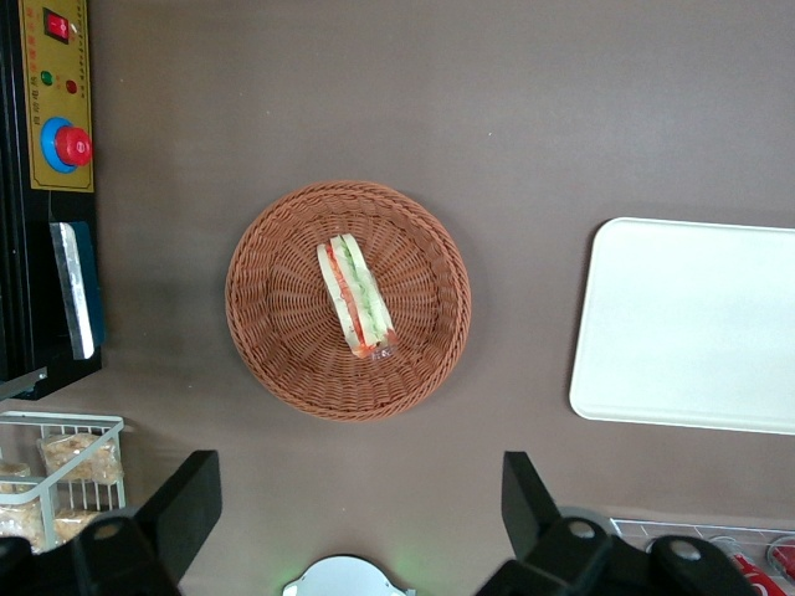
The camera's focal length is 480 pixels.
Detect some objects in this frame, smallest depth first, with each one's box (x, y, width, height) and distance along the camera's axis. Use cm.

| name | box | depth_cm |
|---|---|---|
| wrapped sandwich | [317, 233, 81, 127] | 50.7 |
| black yellow control box | [0, 0, 103, 401] | 52.7 |
| white rectangular tray | [570, 219, 225, 216] | 60.6 |
| brown wicker basket | [226, 181, 245, 240] | 62.1 |
| packaged bread | [39, 433, 84, 52] | 65.8 |
| packaged bread | [55, 509, 44, 35] | 67.7 |
| white wire basket | [0, 411, 125, 140] | 68.7 |

